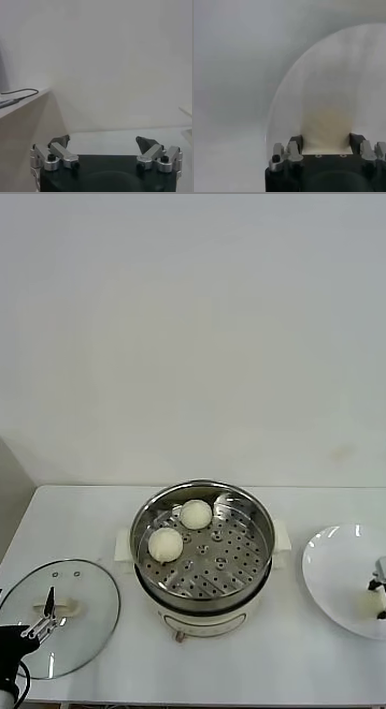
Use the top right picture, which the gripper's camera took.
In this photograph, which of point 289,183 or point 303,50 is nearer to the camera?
point 289,183

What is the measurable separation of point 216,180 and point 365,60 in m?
0.257

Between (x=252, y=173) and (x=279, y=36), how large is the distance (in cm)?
18.7

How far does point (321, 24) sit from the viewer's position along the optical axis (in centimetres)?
23.4

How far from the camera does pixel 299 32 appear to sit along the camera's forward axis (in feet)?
0.769

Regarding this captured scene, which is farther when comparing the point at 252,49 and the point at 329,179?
the point at 252,49

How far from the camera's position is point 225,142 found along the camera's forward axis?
239 millimetres

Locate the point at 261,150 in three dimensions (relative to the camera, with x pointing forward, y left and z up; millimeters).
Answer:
(239, 36, -73)

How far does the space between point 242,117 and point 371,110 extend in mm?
179

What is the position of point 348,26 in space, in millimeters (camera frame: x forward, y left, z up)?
(234, -82, 99)

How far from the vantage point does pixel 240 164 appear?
240 mm

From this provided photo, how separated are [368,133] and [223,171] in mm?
205

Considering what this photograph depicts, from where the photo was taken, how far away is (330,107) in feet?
0.802

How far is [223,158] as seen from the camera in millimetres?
239

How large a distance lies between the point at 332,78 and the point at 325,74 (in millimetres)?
12

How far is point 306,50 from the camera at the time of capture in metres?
0.235

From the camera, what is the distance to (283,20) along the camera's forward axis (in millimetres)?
234

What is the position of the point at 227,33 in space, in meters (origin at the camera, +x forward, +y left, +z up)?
(0.235, 0.077, 0.080)

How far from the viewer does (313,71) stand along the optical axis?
0.227 metres

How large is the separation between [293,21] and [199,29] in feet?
0.385

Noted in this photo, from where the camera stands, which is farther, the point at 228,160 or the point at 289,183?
the point at 228,160
